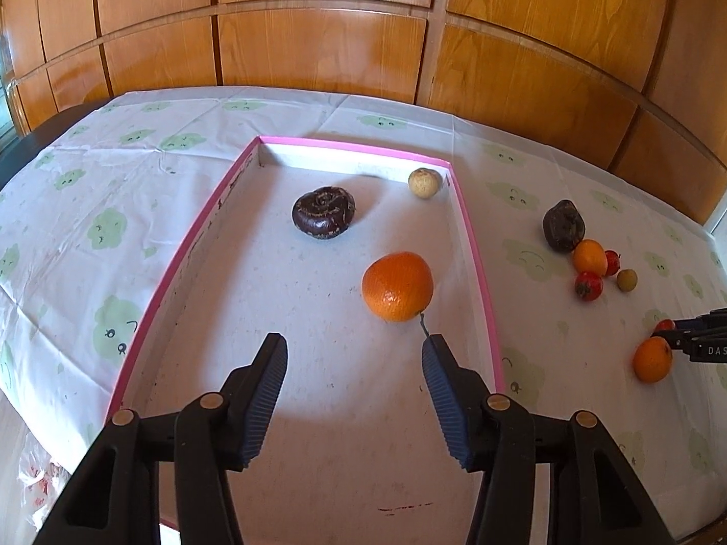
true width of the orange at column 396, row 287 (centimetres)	4.0
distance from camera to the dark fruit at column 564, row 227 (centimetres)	24.5
